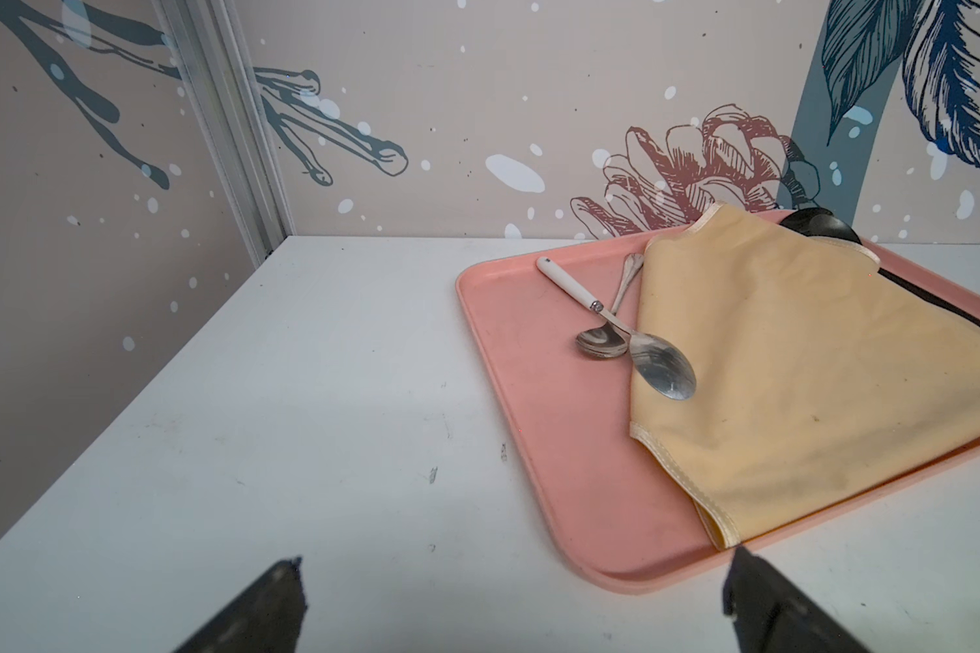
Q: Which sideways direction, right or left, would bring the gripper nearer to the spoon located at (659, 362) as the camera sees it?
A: Right.
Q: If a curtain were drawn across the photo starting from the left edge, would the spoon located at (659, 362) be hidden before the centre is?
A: No.
